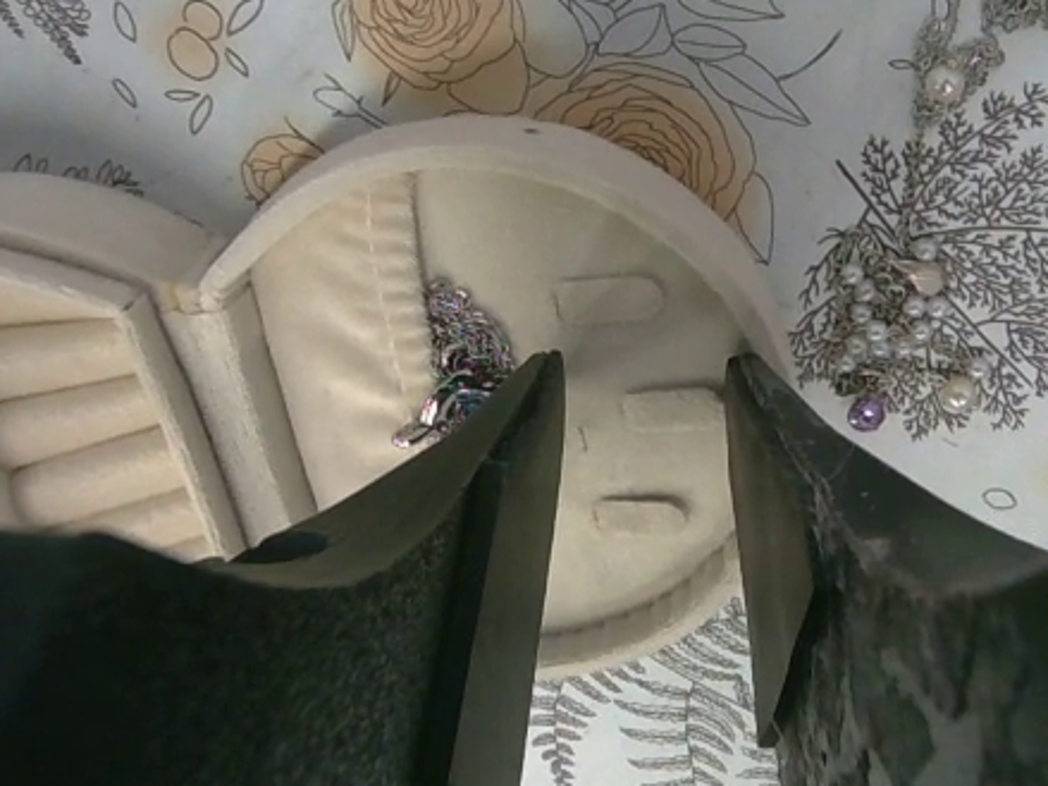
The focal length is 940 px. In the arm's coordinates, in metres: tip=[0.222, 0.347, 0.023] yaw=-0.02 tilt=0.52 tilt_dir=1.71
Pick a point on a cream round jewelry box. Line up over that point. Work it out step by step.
Cream round jewelry box: pixel (103, 364)
Spot straight below the gripper: (648, 362)
Offset right in the image ~ -0.088 m
Offset up in the image ~ 0.001 m
Image right, in the arm's axes = (cos(yaw), sin(yaw)) = (cos(-0.02), sin(-0.02)) = (1.000, -0.020)
Image up, in the arm's axes = (-sin(yaw), cos(yaw)) = (0.020, 1.000)
Move = offset right * image right + offset up * image up = -0.088 * (1.000, -0.020) + 0.001 * (0.020, 1.000) = (-0.088, 0.003) m
New position = tip + move = (0.222, 0.347) + (-0.088, 0.003) = (0.134, 0.350) m
Length of the move = sqrt((-0.088)**2 + 0.003**2) = 0.088 m
Lined up before moving (within 0.02 m)? 0.088 >= 0.02, so no
